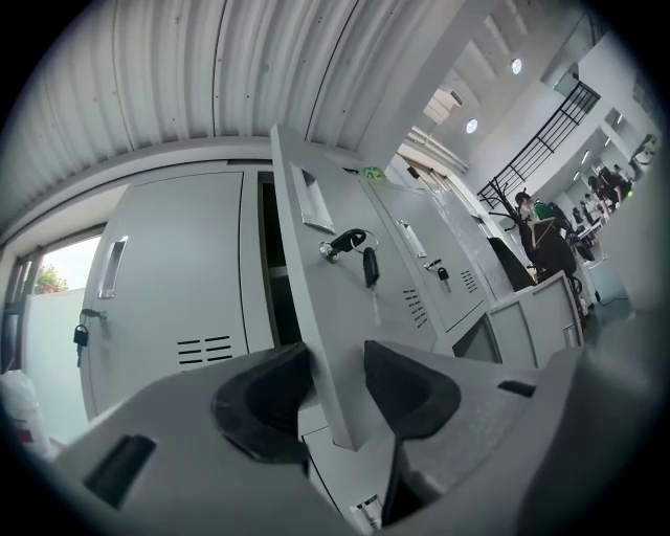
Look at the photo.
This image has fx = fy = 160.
(1) Estimate the true distance between pixel (452, 153) and pixel (322, 314).
Solution: About 651.5cm.
(2) Can you tell if pixel (442, 300) is closer to the camera than pixel (312, 321)? Yes or no?
Solution: no
(3) the camera and pixel (464, 217) more than 30cm apart? Yes or no?
Solution: yes
(4) Tell me the distance between pixel (206, 322) and pixel (464, 217).
Solution: Around 103.6cm.
(5) Estimate depth: pixel (452, 153).
Solution: Depth: 382.5cm.
(6) What's the depth of pixel (206, 322) in this frame?
Solution: Around 14.7cm.
